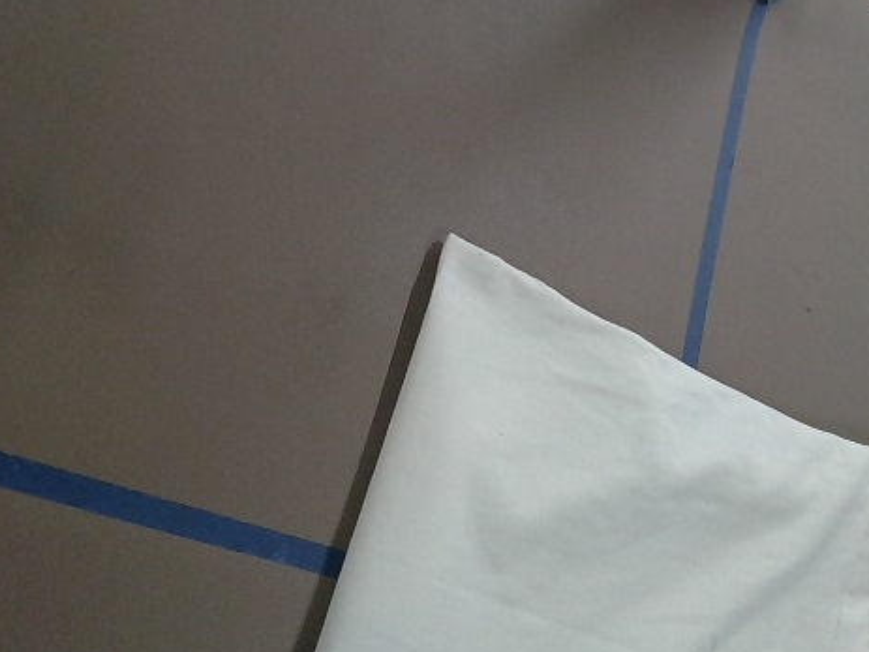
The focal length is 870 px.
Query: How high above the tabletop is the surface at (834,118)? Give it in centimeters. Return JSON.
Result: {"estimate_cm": 0.0}
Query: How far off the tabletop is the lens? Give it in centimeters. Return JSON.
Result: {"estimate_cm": 30.8}
